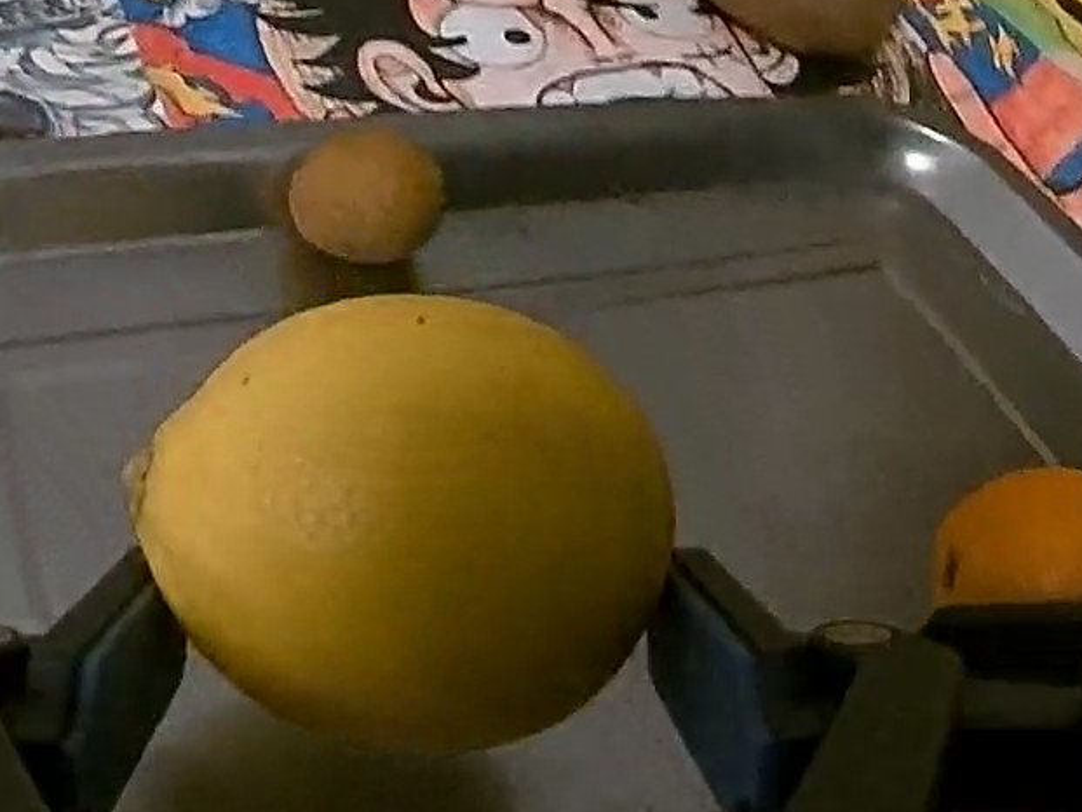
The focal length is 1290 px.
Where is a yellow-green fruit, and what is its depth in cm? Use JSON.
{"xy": [408, 514], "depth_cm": 12.4}
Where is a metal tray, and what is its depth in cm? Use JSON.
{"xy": [844, 318], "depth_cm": 27.6}
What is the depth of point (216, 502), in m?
0.13
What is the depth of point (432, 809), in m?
0.18
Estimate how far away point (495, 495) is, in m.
0.13
